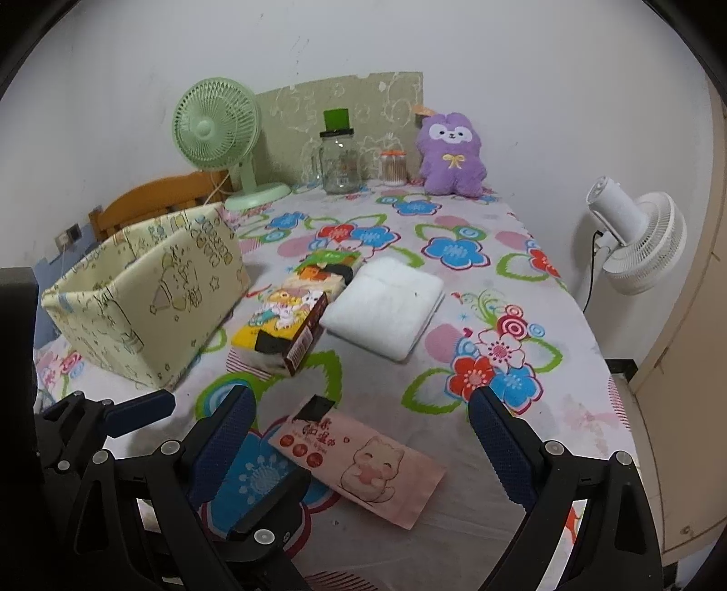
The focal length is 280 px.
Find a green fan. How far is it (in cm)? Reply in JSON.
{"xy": [218, 132], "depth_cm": 41.8}
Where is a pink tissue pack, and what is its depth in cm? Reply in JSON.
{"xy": [363, 463], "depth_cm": 12.5}
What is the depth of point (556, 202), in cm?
56.5
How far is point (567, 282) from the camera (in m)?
0.689
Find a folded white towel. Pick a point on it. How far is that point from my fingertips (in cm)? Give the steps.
Where the fingertips would meet: pixel (363, 388), depth ≈ 12.9 cm
Folded white towel: pixel (386, 309), depth ≈ 20.0 cm
Ahead = object depth - fingertip depth = 20.0 - 12.9 = 7.1 cm
Right of the fingertips ≈ 1.7 cm
Down from the fingertips ≈ -3.8 cm
Straight-line distance = √(ahead² + right² + down²) = √(7.1² + 1.7² + (-3.8)²) = 8.2 cm
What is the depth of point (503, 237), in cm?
33.8
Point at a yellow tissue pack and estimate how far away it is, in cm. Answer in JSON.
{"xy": [291, 318], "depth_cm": 20.4}
